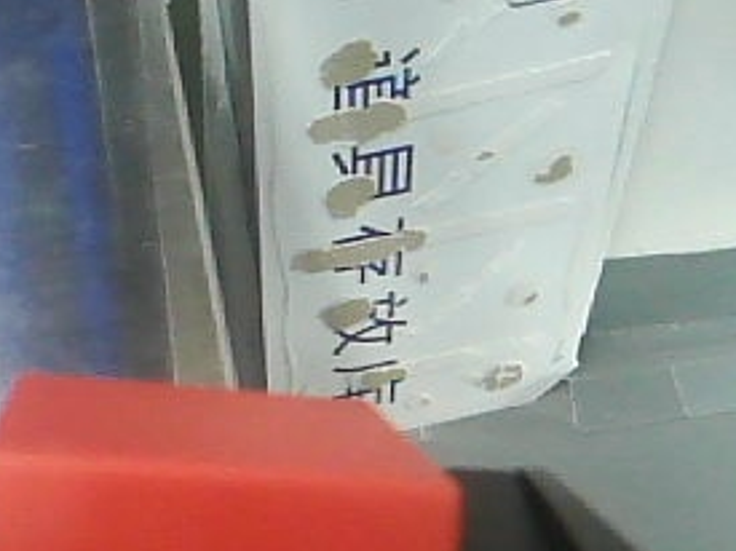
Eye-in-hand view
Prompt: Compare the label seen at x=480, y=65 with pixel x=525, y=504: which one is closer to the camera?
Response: Pixel x=525, y=504.

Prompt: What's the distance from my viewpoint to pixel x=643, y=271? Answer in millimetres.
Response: 1230 millimetres.

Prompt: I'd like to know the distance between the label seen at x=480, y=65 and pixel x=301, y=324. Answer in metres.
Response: 0.280 metres.

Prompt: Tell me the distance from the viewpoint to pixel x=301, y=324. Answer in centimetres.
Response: 110.4 centimetres.

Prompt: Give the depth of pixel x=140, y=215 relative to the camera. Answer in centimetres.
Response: 35.8 centimetres.

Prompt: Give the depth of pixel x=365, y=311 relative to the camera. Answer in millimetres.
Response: 1116 millimetres.

